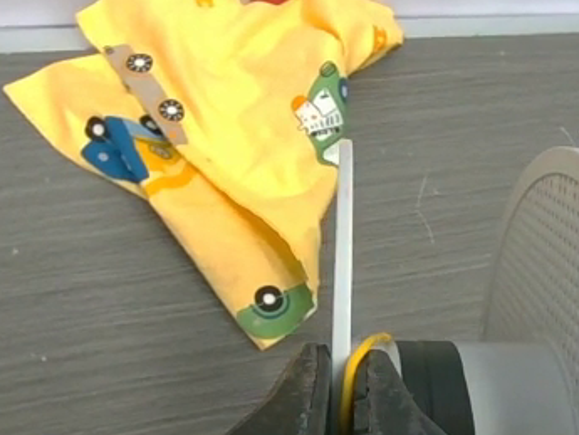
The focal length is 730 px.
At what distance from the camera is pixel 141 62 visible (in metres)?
0.533

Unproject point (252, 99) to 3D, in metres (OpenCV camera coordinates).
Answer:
(-0.025, -0.082, 0.523)

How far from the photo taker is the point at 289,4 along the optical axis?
1.810ft

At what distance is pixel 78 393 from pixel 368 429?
1.172ft

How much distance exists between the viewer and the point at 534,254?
210 mm

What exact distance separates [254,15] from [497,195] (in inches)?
8.77

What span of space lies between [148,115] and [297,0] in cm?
14.4

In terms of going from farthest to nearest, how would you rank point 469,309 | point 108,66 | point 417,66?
point 417,66 > point 108,66 > point 469,309

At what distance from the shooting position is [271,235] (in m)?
0.467

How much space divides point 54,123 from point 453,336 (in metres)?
0.302

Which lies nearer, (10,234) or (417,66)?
(10,234)

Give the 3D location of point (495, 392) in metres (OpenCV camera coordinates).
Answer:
(0.054, 0.046, 0.184)

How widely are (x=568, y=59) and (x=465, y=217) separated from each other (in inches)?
8.06

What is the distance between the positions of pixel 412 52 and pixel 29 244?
1.083 feet

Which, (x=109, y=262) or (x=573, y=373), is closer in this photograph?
(x=573, y=373)

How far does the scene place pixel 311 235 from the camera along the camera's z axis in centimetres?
45.0

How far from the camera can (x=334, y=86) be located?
1.684ft

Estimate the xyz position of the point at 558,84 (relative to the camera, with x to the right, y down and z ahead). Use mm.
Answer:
(228, -112, 607)

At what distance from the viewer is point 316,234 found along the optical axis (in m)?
0.455

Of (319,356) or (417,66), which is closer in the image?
(319,356)

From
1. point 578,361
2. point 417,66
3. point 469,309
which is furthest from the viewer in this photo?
point 417,66

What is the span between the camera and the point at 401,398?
107 millimetres

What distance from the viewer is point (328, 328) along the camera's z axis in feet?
1.519
